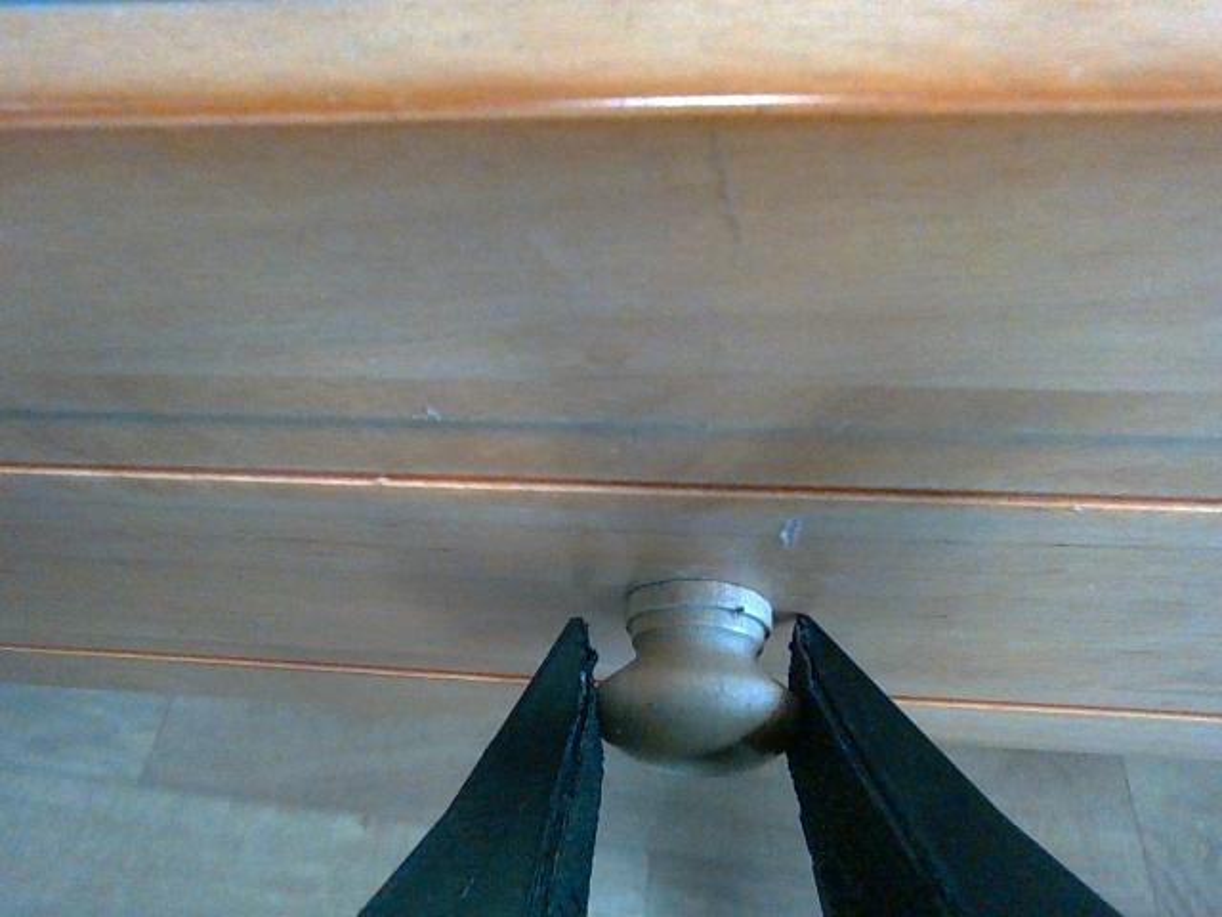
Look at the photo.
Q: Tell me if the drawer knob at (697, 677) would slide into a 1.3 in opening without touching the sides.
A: Yes.
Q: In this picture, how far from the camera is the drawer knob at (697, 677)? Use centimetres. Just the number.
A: 8.5
